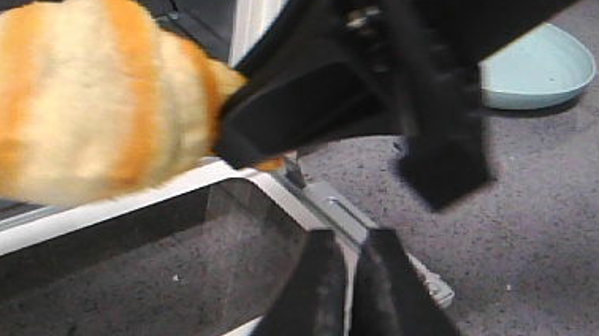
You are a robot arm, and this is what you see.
Whether the bread is to the gripper's right. Return a boolean.
False
Robot, how far forward along the approach axis is the bread from your fingertips?
4.7 inches
